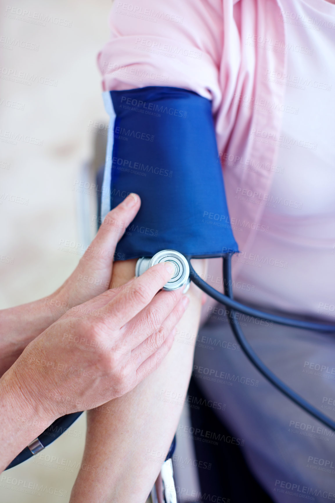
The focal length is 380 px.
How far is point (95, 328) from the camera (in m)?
0.261
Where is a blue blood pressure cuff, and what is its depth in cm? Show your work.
Location: (166, 174)
Edges: (145, 88), (188, 255)
Apparent span = sqrt((188 - 145)^2 + (255 - 88)^2) = 172 px
Physical span ≈ 14.7 cm
Distance from the camera = focal length * physical span / apparent span = 380 * 14.7 / 172 = 32.5 cm
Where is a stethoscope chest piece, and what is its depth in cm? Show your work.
Location: (176, 262)
Edges: (139, 258), (189, 276)
Apparent span = sqrt((189 - 139)^2 + (276 - 258)^2) = 53 px
Physical span ≈ 4.3 cm
Distance from the camera = focal length * physical span / apparent span = 380 * 4.3 / 53 = 30.8 cm
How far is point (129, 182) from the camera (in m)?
0.342
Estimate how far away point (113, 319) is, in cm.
26.5
